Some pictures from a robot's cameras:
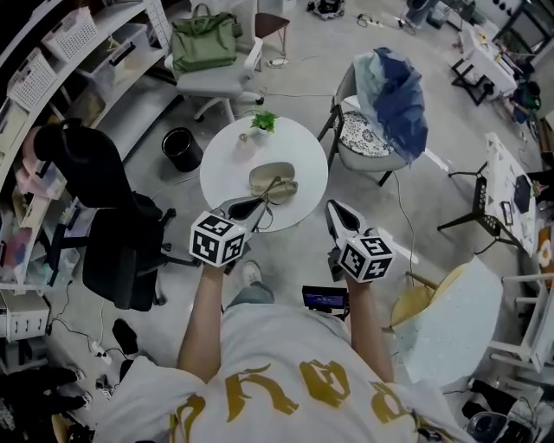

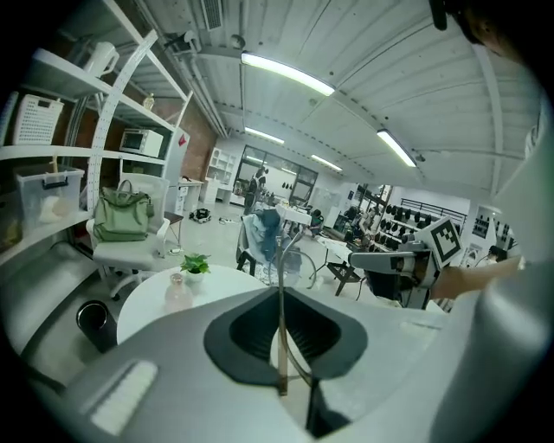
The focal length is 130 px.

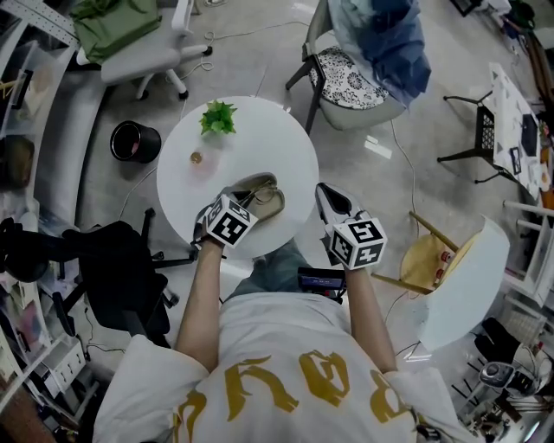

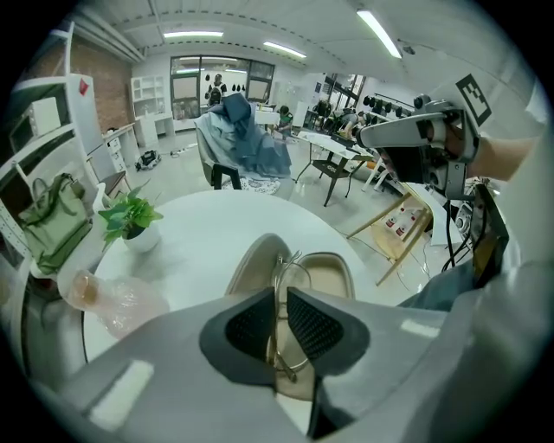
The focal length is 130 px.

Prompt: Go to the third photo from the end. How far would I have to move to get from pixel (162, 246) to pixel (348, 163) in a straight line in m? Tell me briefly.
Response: Around 4.92 meters.

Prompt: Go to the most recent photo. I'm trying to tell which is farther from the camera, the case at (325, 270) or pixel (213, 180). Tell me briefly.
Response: Pixel (213, 180) is further away.

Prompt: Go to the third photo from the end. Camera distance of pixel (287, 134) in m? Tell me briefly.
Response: It's roughly 3.38 meters from the lens.

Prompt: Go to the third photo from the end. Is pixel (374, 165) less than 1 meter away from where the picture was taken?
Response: No

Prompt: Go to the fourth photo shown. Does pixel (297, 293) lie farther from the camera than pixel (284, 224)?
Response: No

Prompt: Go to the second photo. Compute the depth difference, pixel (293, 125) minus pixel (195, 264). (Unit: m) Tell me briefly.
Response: By about 2.56 meters.

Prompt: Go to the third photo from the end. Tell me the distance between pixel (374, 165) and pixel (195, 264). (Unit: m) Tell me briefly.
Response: That's roughly 4.64 meters.

